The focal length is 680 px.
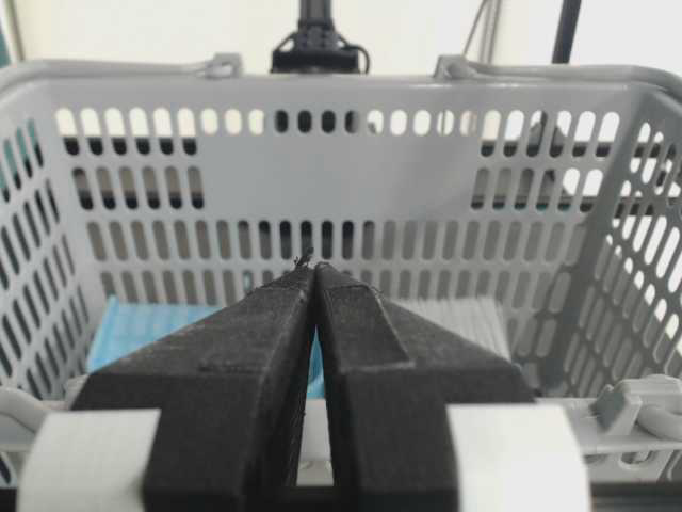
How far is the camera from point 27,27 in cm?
93.2

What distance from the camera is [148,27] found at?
93.1 cm

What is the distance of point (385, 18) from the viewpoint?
92.2 centimetres

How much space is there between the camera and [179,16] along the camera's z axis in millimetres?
922

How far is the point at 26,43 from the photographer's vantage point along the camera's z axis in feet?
3.10

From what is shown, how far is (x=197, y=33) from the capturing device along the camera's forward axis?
0.93 meters
